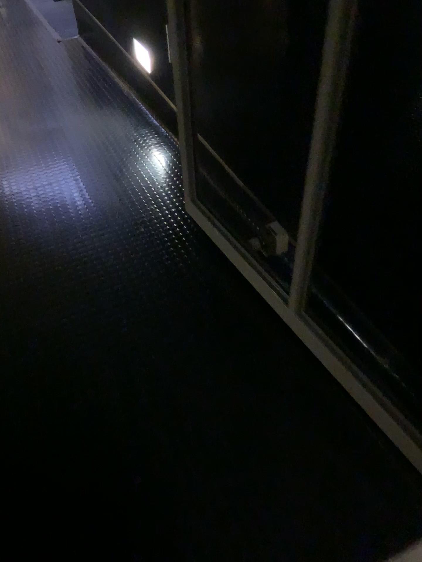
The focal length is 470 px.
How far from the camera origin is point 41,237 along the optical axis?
195 centimetres

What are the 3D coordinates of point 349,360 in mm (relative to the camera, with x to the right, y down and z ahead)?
(381, 232, 1274)

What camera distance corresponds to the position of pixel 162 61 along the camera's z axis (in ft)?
8.74

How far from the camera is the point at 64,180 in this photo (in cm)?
230

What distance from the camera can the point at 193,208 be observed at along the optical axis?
5.81 ft

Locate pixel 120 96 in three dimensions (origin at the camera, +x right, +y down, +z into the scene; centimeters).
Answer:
(-58, -117, 304)

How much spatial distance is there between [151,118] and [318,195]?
1.90 meters

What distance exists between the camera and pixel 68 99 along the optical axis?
3.10 meters

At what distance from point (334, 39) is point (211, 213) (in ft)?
3.03

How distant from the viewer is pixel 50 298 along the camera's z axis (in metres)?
1.66

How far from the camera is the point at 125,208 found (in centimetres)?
207

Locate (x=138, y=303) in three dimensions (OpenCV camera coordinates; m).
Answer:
(-0.25, 0.10, 1.62)

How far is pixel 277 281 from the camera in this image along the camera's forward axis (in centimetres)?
147

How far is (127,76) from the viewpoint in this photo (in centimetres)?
299
